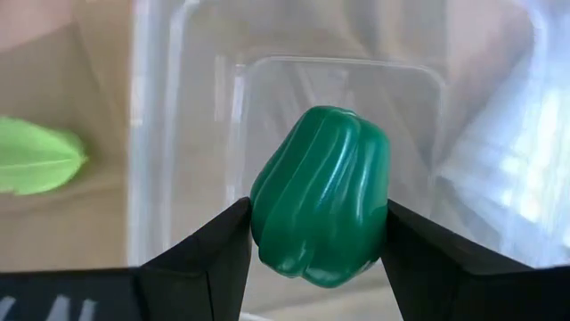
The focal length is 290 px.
A gripper closing on the green pepper needs an opening of about 4.4 centimetres.
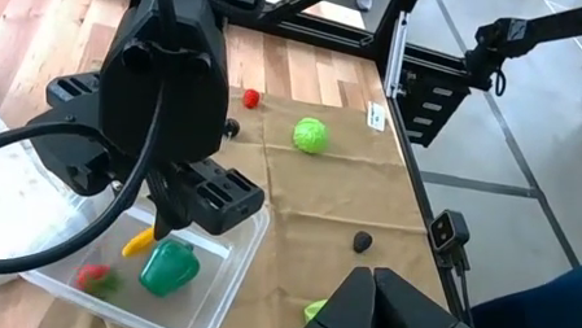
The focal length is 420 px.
A gripper closing on the dark green pepper needs an opening of about 4.2 centimetres.
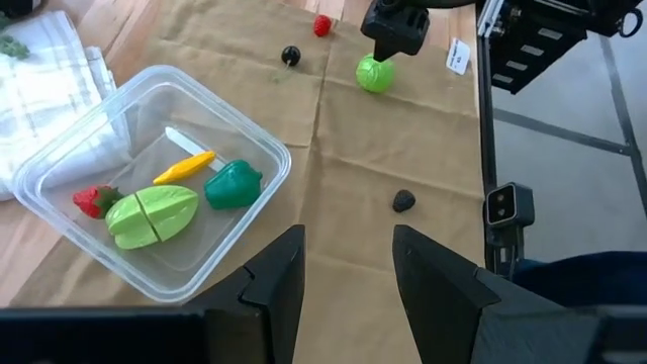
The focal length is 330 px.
A gripper closing on the red strawberry at x=97, y=197 needs an opening of about 2.9 centimetres.
